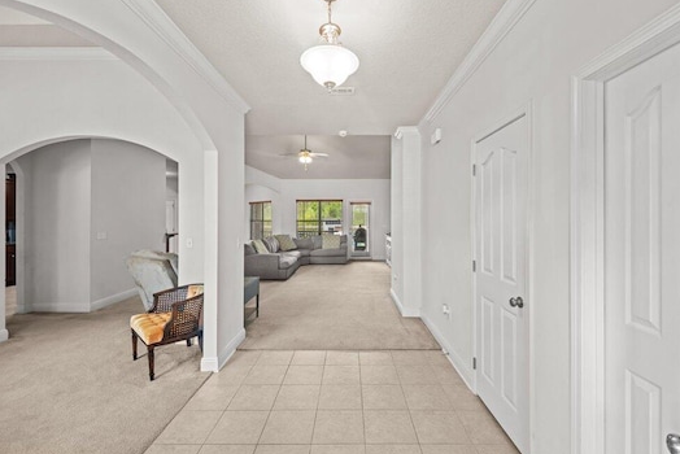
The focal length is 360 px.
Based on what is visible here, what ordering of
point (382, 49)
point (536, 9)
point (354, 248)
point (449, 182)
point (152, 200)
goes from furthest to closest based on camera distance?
point (354, 248) > point (152, 200) > point (449, 182) > point (382, 49) > point (536, 9)

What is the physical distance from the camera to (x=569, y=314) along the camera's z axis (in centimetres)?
157

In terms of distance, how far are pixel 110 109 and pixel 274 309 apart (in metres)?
3.31

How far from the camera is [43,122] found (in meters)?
3.94

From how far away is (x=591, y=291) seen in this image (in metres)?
1.46

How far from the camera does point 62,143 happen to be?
5.21 metres

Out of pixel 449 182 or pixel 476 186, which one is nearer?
pixel 476 186

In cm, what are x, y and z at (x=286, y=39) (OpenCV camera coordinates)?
(-38, -134, 252)

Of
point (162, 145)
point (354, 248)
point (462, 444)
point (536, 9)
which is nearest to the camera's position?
point (536, 9)

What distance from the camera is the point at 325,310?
5.33m

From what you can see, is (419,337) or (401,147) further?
(401,147)

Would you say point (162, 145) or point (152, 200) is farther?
point (152, 200)

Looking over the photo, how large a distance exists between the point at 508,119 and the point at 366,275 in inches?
262

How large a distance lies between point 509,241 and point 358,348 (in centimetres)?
216

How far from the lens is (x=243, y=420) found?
2.50 m

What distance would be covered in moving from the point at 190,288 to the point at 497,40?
11.1ft

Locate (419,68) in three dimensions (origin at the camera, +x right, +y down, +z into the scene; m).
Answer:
(0.68, -1.35, 2.98)

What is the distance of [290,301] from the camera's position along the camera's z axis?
594cm

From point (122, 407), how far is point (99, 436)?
34cm

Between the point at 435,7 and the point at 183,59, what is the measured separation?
1831 mm

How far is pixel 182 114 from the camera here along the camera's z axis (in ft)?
9.47

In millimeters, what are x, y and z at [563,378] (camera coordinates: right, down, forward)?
(1023, 688, 1614)

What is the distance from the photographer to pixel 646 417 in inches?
49.4
